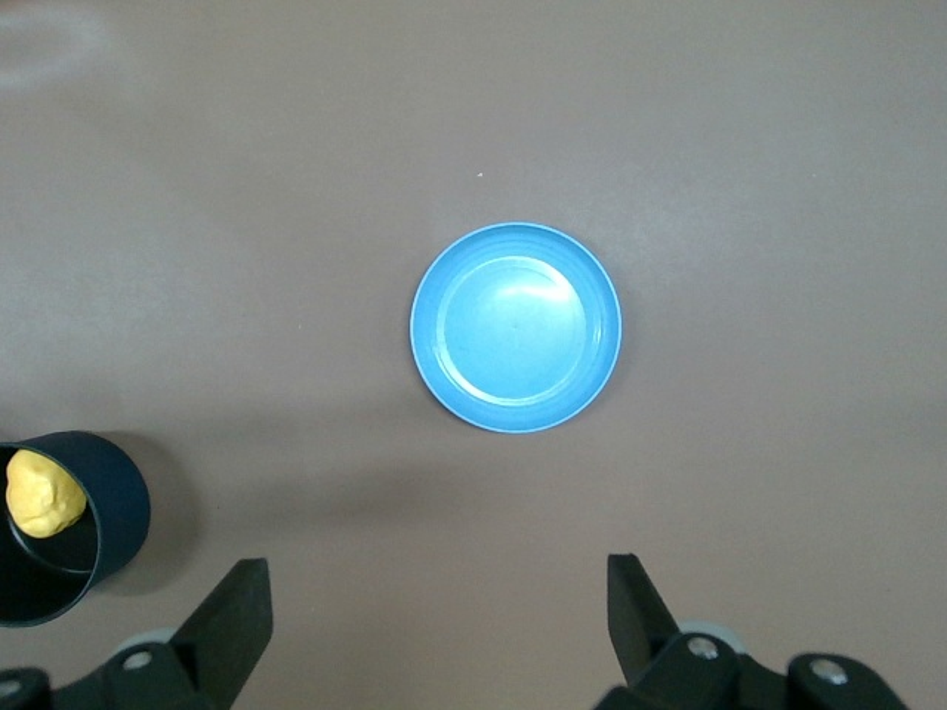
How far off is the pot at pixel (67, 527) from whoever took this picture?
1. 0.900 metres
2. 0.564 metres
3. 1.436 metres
2
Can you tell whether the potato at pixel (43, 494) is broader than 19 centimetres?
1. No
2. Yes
1
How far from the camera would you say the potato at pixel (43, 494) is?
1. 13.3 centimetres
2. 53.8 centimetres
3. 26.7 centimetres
2
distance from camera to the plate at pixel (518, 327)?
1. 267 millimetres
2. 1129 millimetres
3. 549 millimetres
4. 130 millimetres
3
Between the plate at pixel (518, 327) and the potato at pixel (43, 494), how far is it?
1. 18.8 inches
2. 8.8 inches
1
